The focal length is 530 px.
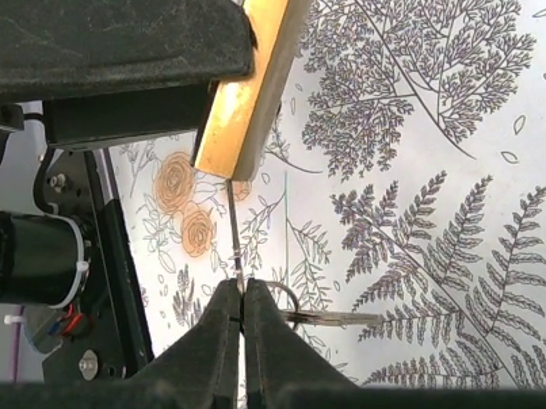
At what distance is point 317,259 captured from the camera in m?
0.246

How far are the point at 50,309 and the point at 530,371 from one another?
336 mm

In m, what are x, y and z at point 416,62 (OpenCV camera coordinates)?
(0.061, -0.060, 0.231)

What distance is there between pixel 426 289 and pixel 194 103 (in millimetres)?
115

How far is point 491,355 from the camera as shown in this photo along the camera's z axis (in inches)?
7.46

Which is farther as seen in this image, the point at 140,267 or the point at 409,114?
the point at 140,267

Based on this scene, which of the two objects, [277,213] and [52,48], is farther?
[277,213]

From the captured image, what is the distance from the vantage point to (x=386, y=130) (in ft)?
0.768

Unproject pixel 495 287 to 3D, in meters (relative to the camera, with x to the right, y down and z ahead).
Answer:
(0.080, 0.030, 0.193)

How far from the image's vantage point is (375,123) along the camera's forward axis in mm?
239

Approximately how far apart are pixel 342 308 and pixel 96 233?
208mm

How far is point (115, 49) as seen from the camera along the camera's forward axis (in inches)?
3.96

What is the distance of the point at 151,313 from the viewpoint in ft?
1.052

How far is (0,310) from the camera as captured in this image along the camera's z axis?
18.54 inches

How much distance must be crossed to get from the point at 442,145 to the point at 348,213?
49mm

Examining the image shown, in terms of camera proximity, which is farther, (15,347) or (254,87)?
(15,347)

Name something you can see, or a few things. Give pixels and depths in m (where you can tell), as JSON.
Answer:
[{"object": "thin wire ring", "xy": [283, 295]}, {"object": "key", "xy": [237, 247], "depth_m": 0.274}]

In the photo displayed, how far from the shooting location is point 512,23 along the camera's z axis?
206mm
